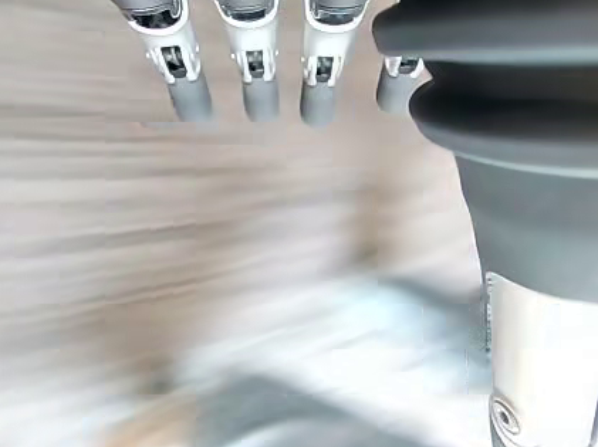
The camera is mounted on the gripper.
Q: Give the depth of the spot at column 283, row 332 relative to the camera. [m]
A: around 0.766 m
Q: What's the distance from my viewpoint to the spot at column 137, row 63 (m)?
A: around 0.568 m
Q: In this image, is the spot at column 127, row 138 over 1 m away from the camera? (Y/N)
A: N
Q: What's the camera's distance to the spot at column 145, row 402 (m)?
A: around 0.647 m
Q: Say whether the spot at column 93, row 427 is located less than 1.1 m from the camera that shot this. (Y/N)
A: Y
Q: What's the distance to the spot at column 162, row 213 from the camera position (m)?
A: around 0.618 m
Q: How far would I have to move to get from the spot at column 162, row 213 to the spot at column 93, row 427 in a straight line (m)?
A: around 0.311 m
